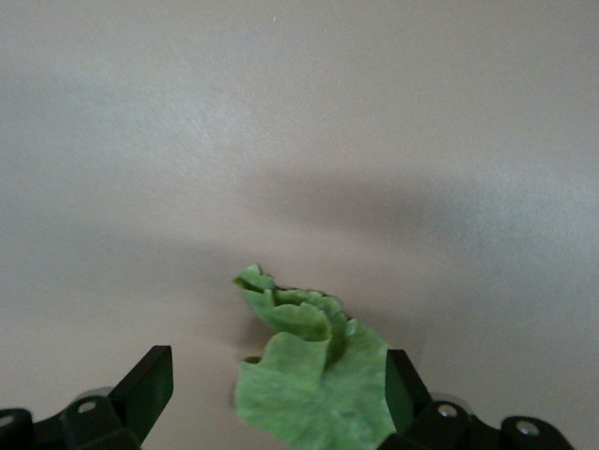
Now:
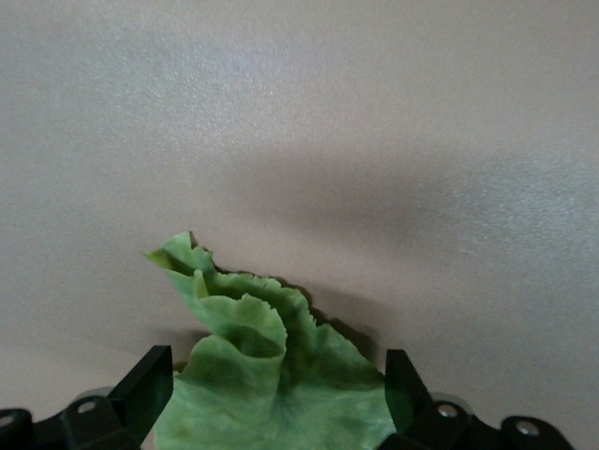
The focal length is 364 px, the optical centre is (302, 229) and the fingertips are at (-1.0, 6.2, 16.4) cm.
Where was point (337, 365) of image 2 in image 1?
[364, 346]
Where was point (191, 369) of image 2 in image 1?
[266, 359]
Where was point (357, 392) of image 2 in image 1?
[378, 364]
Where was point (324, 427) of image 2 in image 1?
[356, 392]
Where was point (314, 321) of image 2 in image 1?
[346, 317]
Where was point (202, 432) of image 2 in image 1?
[271, 403]
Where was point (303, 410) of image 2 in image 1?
[342, 379]
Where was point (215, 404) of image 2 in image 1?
[279, 383]
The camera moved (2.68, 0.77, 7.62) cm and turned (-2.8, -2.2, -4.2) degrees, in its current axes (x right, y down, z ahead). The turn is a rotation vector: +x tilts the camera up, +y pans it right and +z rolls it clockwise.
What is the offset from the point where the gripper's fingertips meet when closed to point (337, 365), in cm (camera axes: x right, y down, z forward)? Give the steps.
Same point in image 1: (364, 346)
Lens distortion: small
Corrected for the turn = (364, 346) rotated by (2.8, 2.2, 4.2) degrees = (369, 332)
Parallax in y = 332 - 365 = -33 px
Pixels from centre = 332 - 229 = 103 px
Depth = (focal length * move down - pixels from centre * move ahead) / parallax = (364 * 0.77 - 103 * 7.62) / (-33) = (280.28 - 784.86) / (-33) = -504.58 / (-33) = 15.3 cm
Right of the camera = (x - centre x) * depth / focal length = (337 - 302) * 15.3 / 364 = 1.5 cm
Down from the camera = (y - centre y) * depth / focal length = (365 - 229) * 15.3 / 364 = 5.7 cm
From the fingertips = (right, down, depth) - fingertips = (1.5, 5.7, 15.3) - (-1.0, 6.2, 16.4) = (2.5, -0.5, -1.1) cm
Would the fingertips close on that exact spot? maybe
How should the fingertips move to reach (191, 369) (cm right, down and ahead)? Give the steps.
Same point in image 1: (266, 359)
Lens distortion: small
Corrected for the turn = (266, 359) rotated by (2.8, 2.2, 4.2) degrees = (272, 336)
Parallax in x = 272 - 191 = 81 px
Pixels from centre = 272 - 302 = -30 px
Depth = (focal length * move right - pixels from centre * move ahead) / parallax = (364 * 2.68 - (-30) * 7.62) / 81 = (975.52 - (-228.6)) / 81 = 1204.12 / 81 = 14.9 cm
Right of the camera = (x - centre x) * depth / focal length = (191 - 302) * 14.9 / 364 = -4.5 cm
Down from the camera = (y - centre y) * depth / focal length = (369 - 229) * 14.9 / 364 = 5.7 cm
From the fingertips = (right, down, depth) - fingertips = (-4.5, 5.7, 14.9) - (-1.0, 6.2, 16.4) = (-3.5, -0.5, -1.5) cm
Would the fingertips close on that exact spot? maybe
